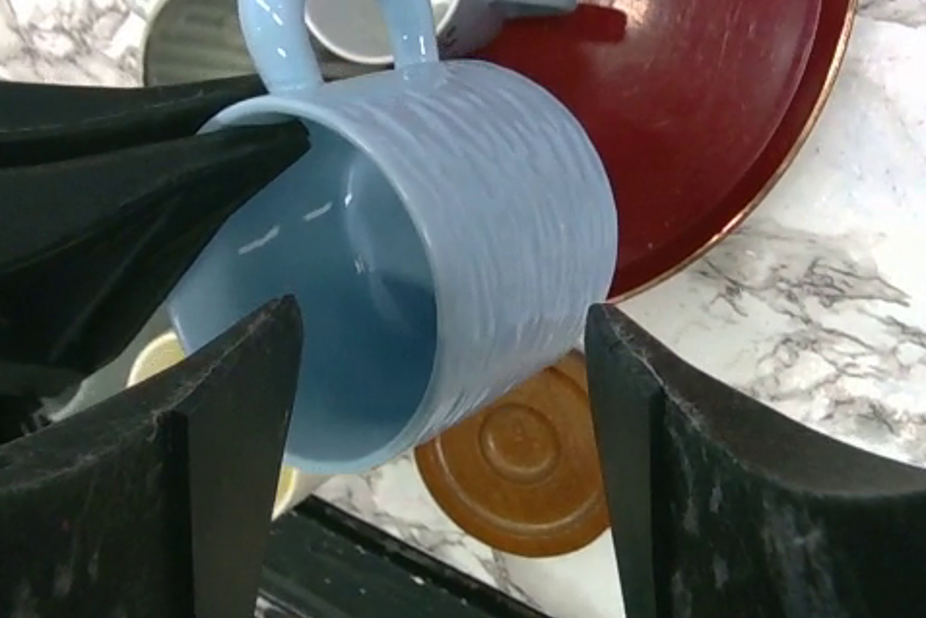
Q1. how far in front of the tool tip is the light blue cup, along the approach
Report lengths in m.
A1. 0.017 m

